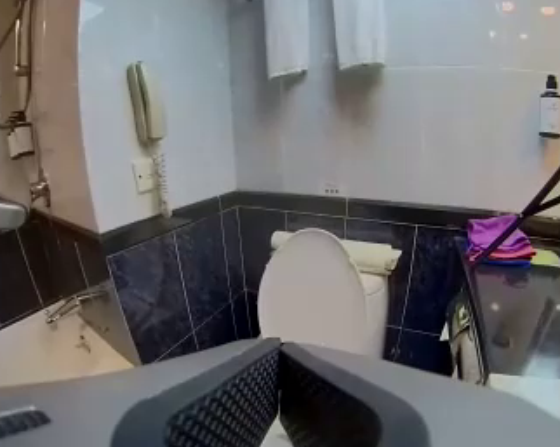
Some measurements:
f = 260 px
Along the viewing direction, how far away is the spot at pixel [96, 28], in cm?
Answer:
Its depth is about 47.2 cm.
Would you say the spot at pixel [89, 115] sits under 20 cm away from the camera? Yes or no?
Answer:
No
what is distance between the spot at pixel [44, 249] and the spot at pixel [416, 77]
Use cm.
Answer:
Around 165.4 cm.
